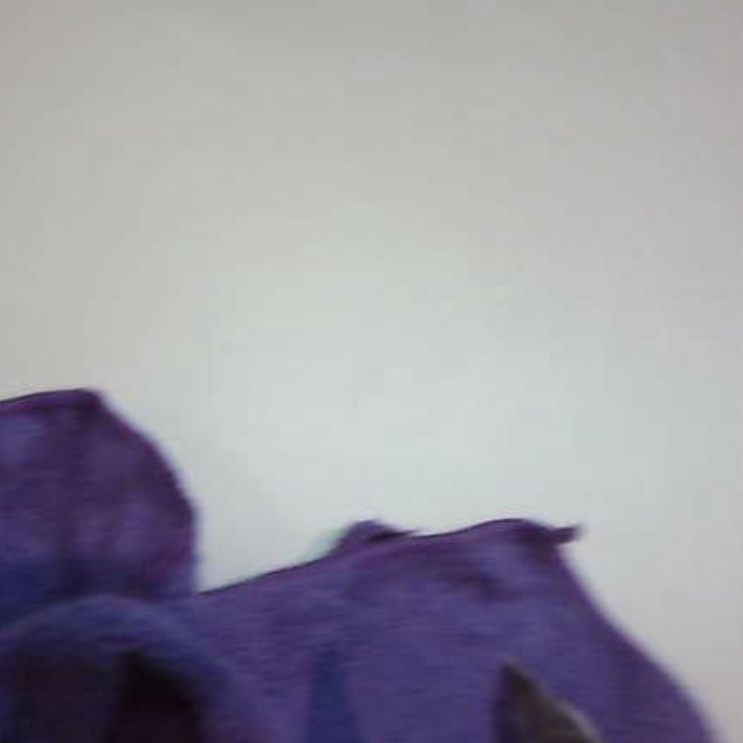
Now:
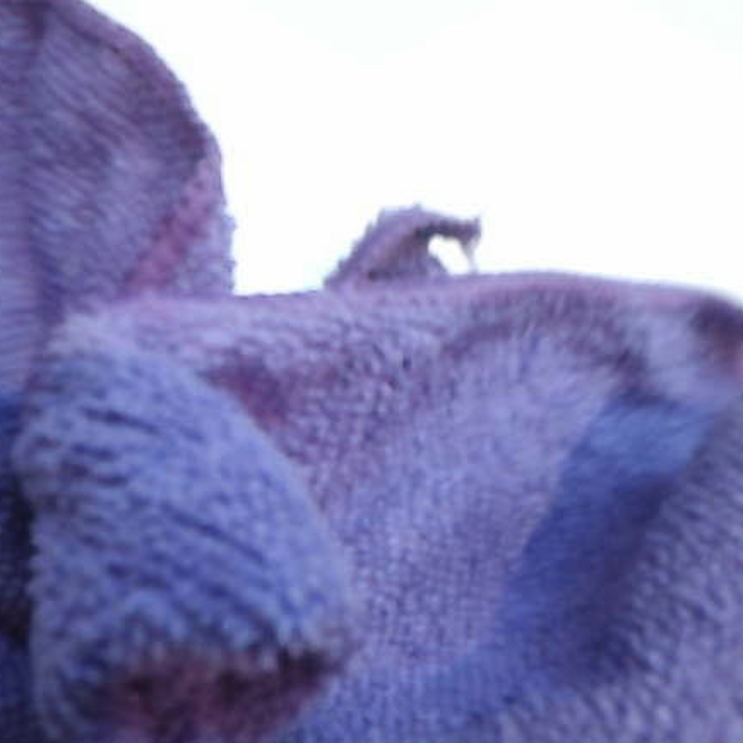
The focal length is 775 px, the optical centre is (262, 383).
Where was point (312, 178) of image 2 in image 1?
[417, 479]
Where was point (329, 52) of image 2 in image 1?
[432, 390]
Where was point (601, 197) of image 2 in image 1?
[625, 511]
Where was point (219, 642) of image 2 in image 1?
out of view
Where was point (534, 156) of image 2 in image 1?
[576, 477]
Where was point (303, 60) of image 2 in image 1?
[414, 394]
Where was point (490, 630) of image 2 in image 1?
out of view
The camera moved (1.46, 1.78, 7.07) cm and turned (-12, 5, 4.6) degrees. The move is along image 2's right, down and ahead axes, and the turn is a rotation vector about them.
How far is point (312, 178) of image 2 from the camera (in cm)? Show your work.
Same point in image 1: (417, 479)
Lens distortion: small
With the camera's turn undone = (417, 479) rotated by (12, -5, -4.6) degrees = (348, 306)
Disparity in y = 306 − 178 = 128 px
Pixels from centre = 306 − 383 = -77 px
Depth = (focal length × move down − pixels from centre × move ahead) / disparity = (775 × 1.78 − (-77) × 7.07) / 128 = (1379.5 − (-544.39)) / 128 = 1923.89 / 128 = 15.0 cm
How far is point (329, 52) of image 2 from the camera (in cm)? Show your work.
Same point in image 1: (432, 390)
Lens distortion: small
With the camera's turn undone = (432, 390) rotated by (12, -5, -4.6) degrees = (358, 216)
Disparity in y = 216 − 52 = 164 px
Pixels from centre = 216 − 383 = -167 px
Depth = (focal length × move down − pixels from centre × move ahead) / disparity = (775 × 1.78 − (-167) × 7.07) / 164 = (1379.5 − (-1180.69)) / 164 = 2560.19 / 164 = 15.6 cm
